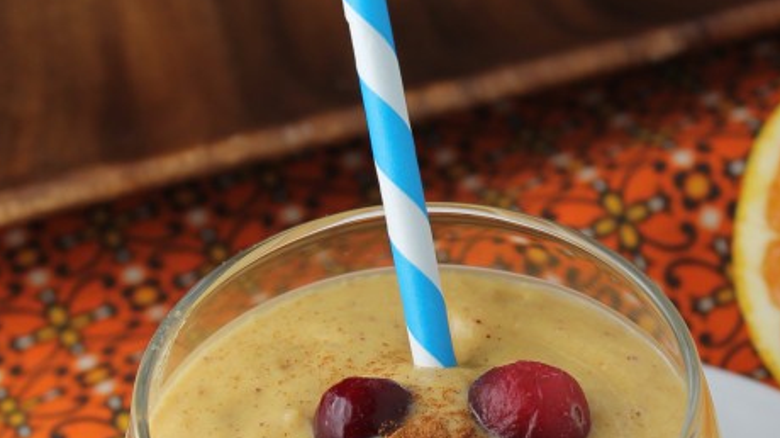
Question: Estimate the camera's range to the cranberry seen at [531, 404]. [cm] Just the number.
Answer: 39.1

